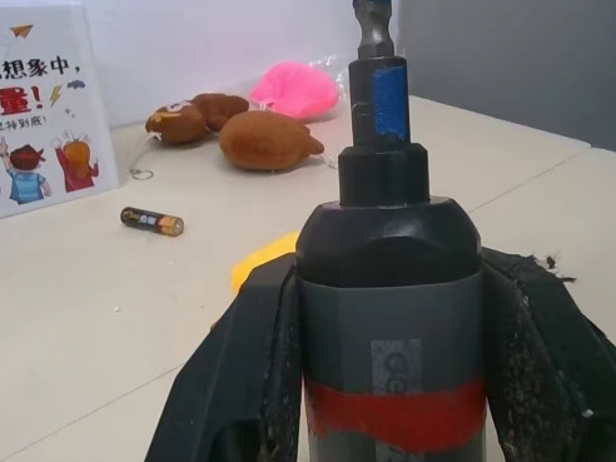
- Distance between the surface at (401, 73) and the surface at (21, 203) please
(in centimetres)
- 40 cm
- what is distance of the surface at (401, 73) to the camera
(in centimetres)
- 8 cm
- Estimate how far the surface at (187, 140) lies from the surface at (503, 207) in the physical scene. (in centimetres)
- 33 cm
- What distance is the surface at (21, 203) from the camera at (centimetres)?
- 41 cm
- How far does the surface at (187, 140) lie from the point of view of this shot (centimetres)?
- 53 cm
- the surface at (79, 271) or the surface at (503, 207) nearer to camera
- The surface at (79, 271)
